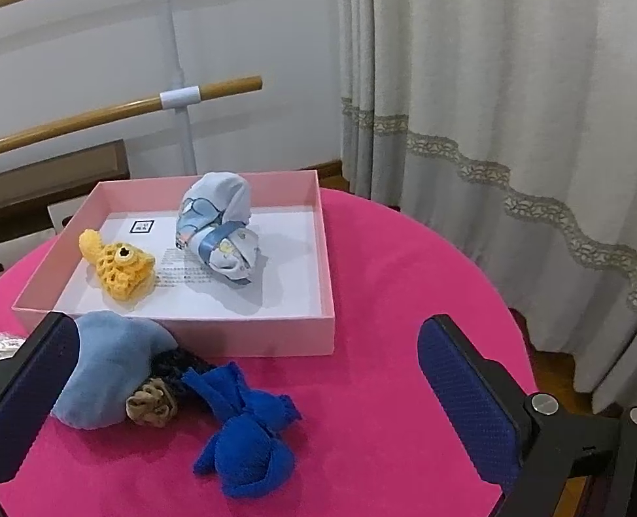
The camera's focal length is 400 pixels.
closer: the surface at x=436, y=125 or the light blue soft pouch ... The light blue soft pouch.
the surface at x=533, y=210 z distance from camera ... 39.8 inches.
pink box in view ... 1.
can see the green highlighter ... 0.
depth at the rolled pale blue patterned cloth ... 14.7 inches.
brown scrunchie visible ... 1.
